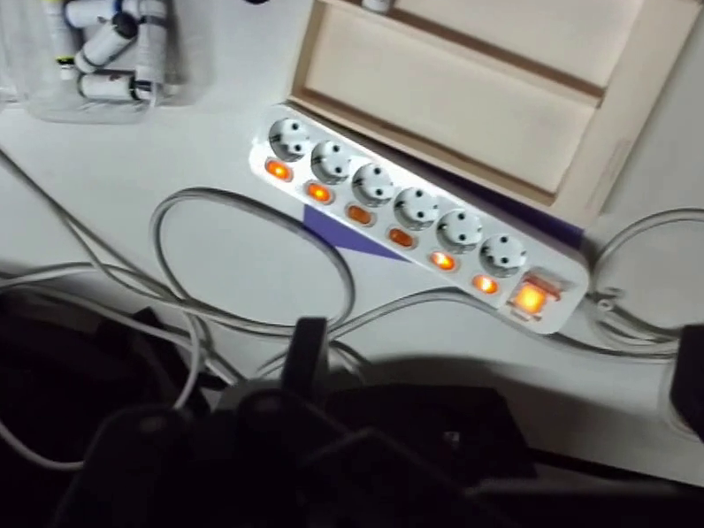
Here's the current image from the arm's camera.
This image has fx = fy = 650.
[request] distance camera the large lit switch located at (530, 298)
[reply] Around 21.7 inches.
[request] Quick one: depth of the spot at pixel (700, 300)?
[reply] Around 21.4 inches.
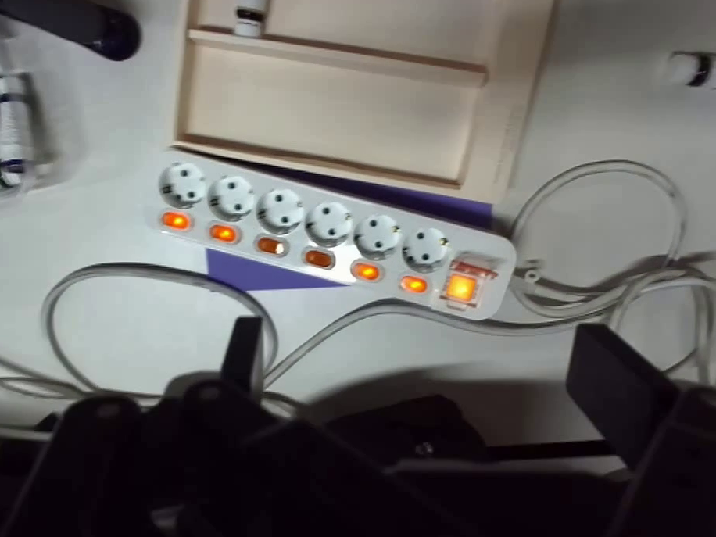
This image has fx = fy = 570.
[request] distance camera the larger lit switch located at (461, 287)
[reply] Around 19.3 inches.
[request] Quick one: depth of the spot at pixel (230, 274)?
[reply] Around 20.6 inches.
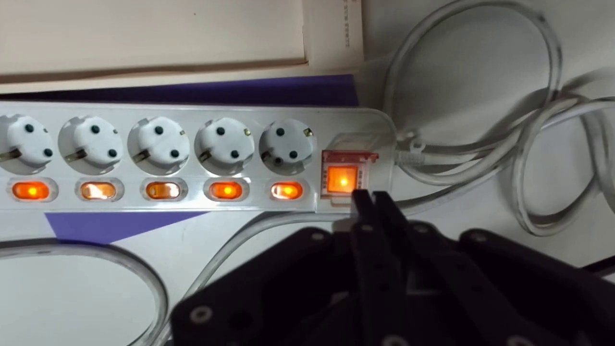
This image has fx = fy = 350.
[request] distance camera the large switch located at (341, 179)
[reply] Around 9.7 inches.
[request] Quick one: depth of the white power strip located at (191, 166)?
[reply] Around 9.3 inches.
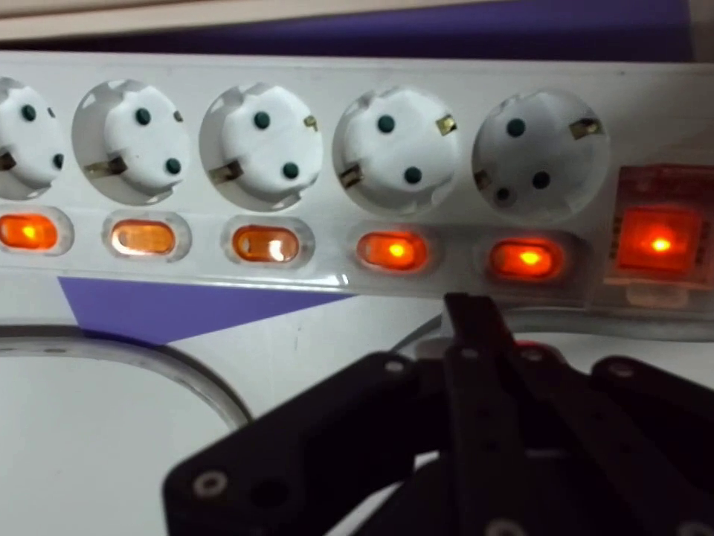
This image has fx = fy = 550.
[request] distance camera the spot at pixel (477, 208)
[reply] Around 6.6 inches.
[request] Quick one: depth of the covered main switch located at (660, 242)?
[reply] Around 6.4 inches.
